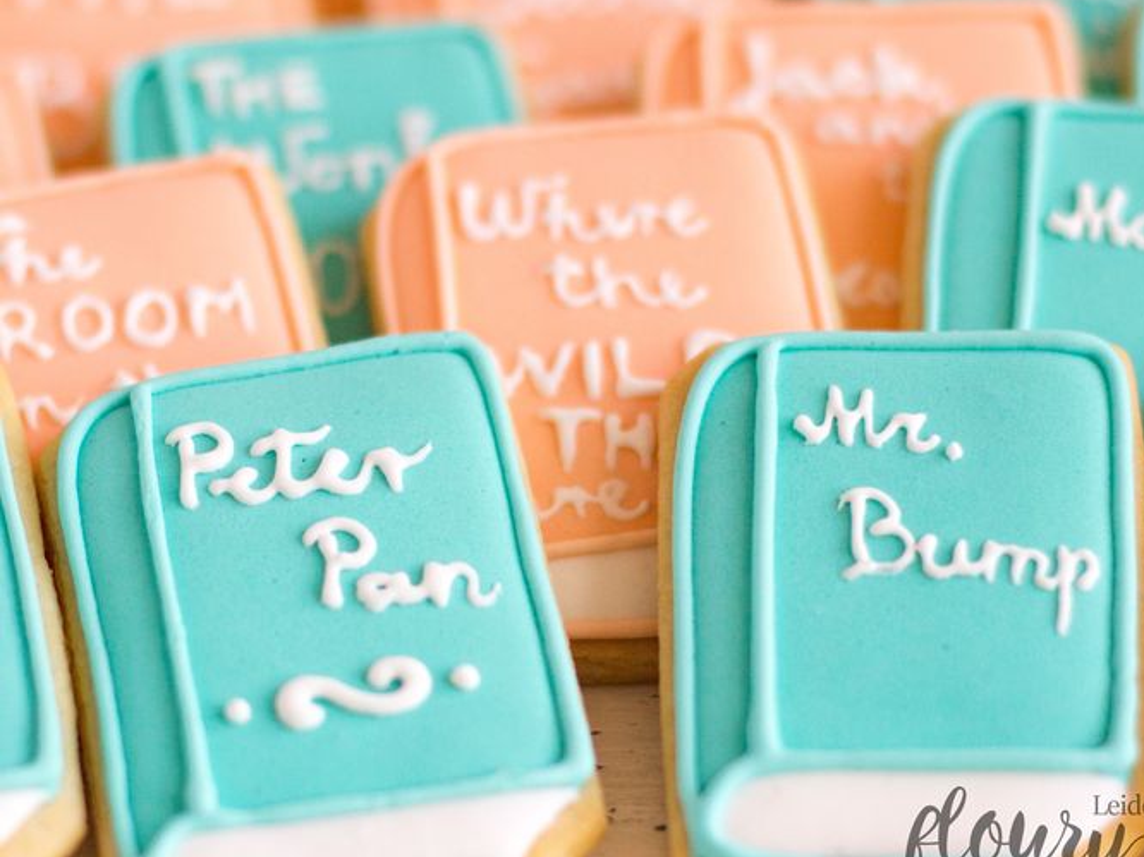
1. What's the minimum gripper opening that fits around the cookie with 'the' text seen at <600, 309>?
6.2 cm
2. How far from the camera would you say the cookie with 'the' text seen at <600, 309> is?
33.3 cm
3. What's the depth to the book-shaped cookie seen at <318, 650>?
29.2 cm
